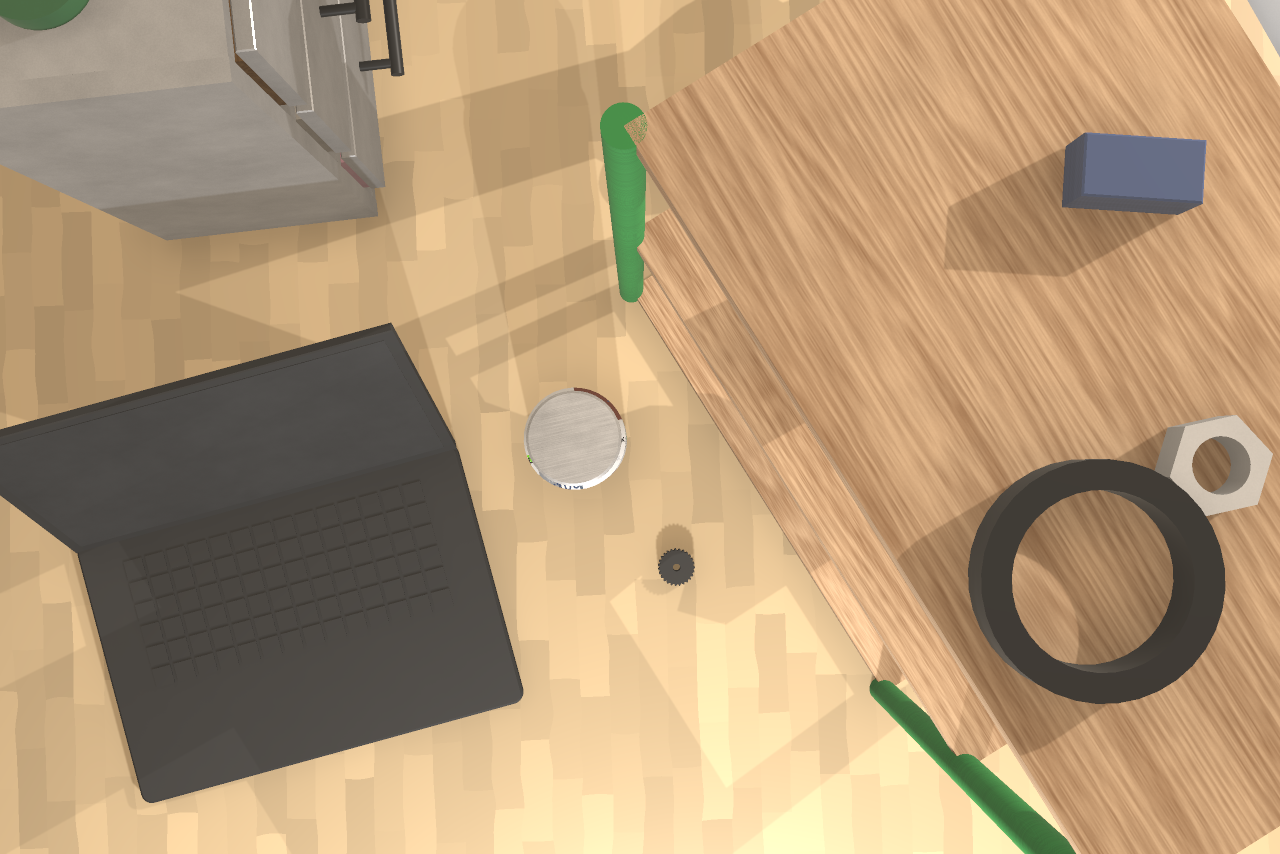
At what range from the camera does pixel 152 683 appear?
1.237 m

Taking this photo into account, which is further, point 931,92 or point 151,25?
point 151,25

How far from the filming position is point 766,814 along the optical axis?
49.09 inches

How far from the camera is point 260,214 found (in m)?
1.190

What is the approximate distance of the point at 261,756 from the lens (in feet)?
4.054

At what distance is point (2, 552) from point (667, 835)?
0.625 m

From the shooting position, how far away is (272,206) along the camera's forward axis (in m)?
1.162

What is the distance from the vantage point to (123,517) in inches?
47.38

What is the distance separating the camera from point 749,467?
1235mm

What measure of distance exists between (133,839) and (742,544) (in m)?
0.583

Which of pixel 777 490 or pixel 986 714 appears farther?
pixel 777 490

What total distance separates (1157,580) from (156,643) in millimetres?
892

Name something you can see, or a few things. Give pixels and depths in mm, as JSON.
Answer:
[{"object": "nut", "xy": [1241, 455], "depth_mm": 613}, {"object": "gear", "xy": [681, 572], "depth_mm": 1238}]

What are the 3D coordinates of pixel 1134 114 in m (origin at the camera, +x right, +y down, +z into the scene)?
(0.215, -0.136, 0.629)

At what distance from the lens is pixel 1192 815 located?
623 mm

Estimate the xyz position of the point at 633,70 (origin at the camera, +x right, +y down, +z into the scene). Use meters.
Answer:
(-0.006, -0.310, 1.260)

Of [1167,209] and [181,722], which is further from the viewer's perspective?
[181,722]

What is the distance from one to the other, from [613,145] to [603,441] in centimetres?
50.8
